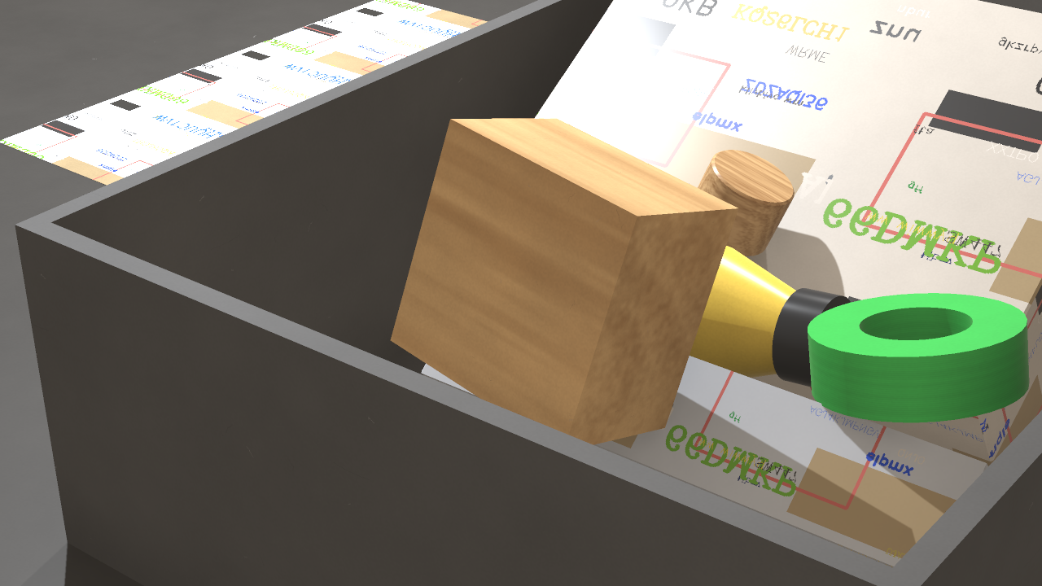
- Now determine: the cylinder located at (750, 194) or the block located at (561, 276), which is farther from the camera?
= cylinder
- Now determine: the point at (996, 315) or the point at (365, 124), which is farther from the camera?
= point at (365, 124)
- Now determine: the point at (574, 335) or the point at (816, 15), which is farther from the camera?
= point at (816, 15)
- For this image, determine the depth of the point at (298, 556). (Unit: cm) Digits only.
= 49.8
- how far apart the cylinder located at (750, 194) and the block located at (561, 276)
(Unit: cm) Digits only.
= 13.3
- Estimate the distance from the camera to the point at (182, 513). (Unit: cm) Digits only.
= 52.8
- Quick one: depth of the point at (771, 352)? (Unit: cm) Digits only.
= 53.2
